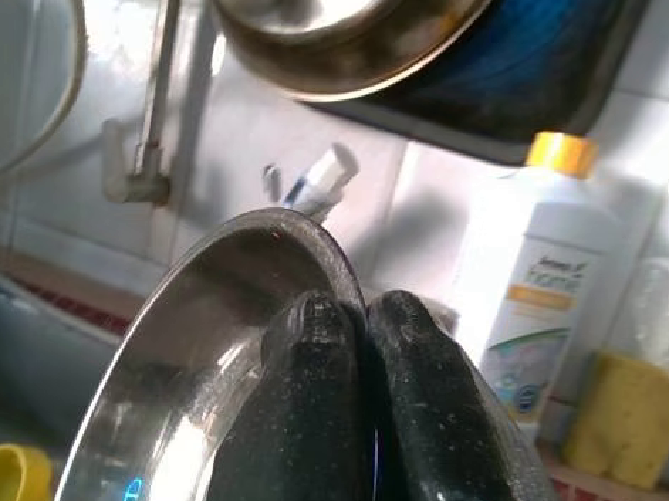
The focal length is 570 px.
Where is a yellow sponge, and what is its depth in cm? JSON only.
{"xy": [634, 409], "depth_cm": 42.1}
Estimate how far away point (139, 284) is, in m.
0.56
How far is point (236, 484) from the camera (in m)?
0.06
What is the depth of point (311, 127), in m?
0.49
